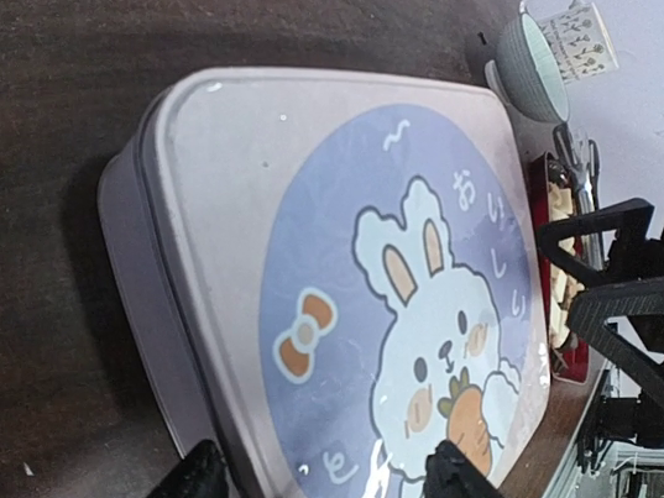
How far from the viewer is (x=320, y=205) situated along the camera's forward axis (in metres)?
0.099

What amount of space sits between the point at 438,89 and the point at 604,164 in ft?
2.145

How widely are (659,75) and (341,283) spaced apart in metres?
0.735

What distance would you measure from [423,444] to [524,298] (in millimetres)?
92

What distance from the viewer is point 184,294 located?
0.247ft

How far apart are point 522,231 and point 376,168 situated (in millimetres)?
101

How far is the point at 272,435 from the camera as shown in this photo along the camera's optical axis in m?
0.083

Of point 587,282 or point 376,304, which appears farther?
point 587,282

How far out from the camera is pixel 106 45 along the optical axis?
0.421 ft

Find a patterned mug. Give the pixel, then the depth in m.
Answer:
(585, 42), 0.376 m

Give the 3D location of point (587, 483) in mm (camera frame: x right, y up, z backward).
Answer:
(393, -358, -485)

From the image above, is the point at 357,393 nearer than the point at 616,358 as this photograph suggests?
Yes

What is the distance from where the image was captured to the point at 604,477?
22.48 inches

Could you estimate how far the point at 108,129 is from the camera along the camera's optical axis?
0.128m

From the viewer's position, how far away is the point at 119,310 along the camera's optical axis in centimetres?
12.4

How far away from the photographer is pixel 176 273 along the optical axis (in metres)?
0.075

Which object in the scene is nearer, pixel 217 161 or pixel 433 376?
pixel 217 161

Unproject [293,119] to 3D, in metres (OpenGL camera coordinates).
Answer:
(-0.009, 0.030, -0.094)
